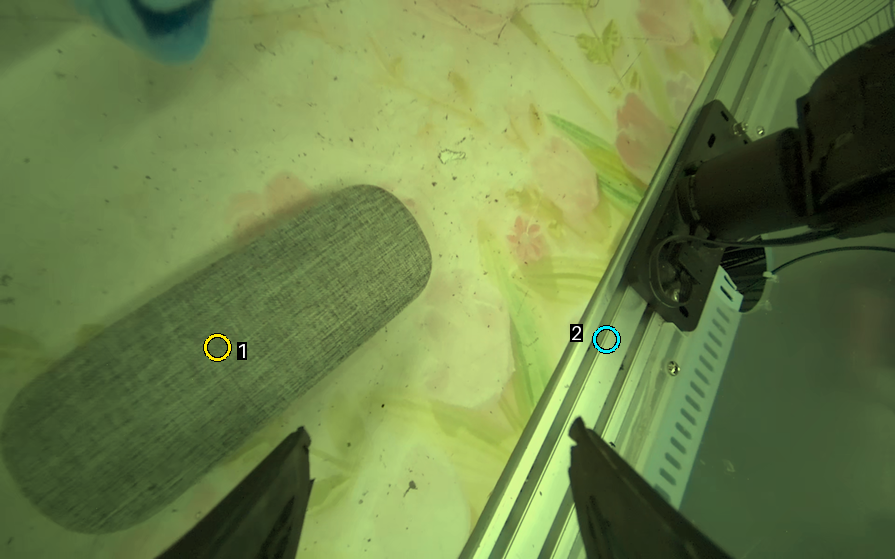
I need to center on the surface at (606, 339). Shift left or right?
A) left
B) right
B
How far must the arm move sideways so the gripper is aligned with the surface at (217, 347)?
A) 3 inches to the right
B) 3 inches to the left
B
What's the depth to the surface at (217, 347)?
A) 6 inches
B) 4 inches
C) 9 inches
B
